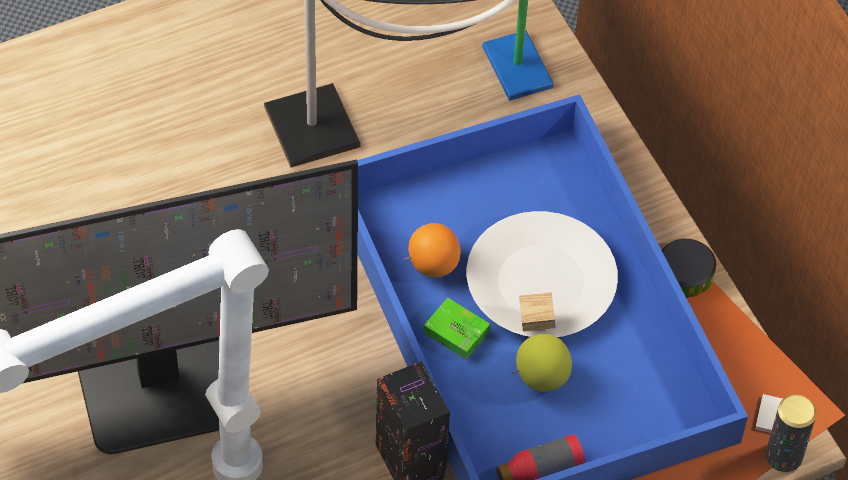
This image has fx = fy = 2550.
1. What is the distance between the camera and the can near (691, 265)?
1: 3.75 m
2: 0.62 m
3: 2.05 m
4: 1.12 m
1
2. I'd like to know the distance between the spot at pixel (653, 237) and the box near (412, 425).
1: 0.20 m
2: 0.33 m
3: 0.53 m
3
3. please estimate depth for the spot at pixel (578, 226)
1: 7.57 m
2: 15.09 m
3: 1.90 m
4: 3.79 m
4
